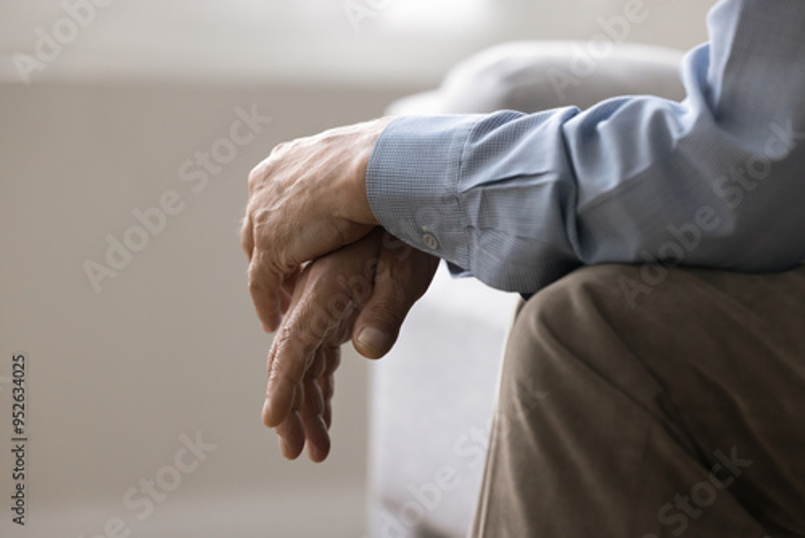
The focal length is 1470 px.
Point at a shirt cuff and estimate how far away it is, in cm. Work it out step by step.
Location: (422, 184)
Endpoints: (414, 116), (430, 253)
Apparent size = √((430 - 414)² + (253 - 116)²) = 138 px
Actual size ≈ 9.0 cm
Depth = focal length · actual size / apparent size = 1470 · 9.0 / 138 = 95.9 cm
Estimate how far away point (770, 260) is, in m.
0.878
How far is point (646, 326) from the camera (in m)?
0.844
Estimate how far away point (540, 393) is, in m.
0.849
